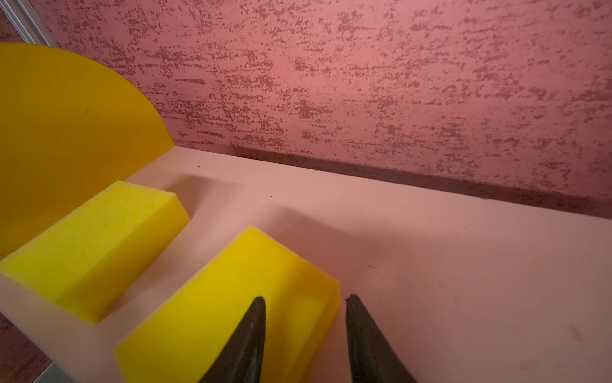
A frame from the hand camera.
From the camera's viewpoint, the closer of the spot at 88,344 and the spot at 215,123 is the spot at 88,344.
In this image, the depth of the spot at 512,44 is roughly 18.4cm.
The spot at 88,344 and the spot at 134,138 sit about 20.4cm from each other.
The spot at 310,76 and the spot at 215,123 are 20.0cm apart.
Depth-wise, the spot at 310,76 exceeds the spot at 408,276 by 12.8cm.
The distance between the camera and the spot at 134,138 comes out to 25.4cm.
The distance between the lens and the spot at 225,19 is 26.5cm.
